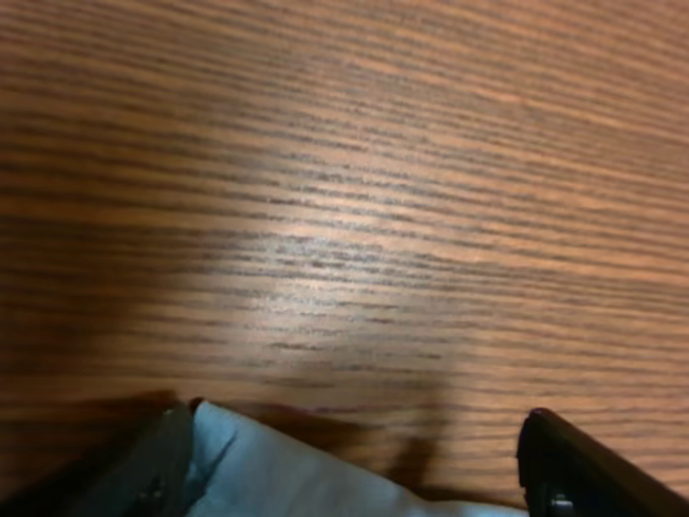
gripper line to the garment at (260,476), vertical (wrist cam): 0.5 inches down
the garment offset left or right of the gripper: 0.8 inches to the left
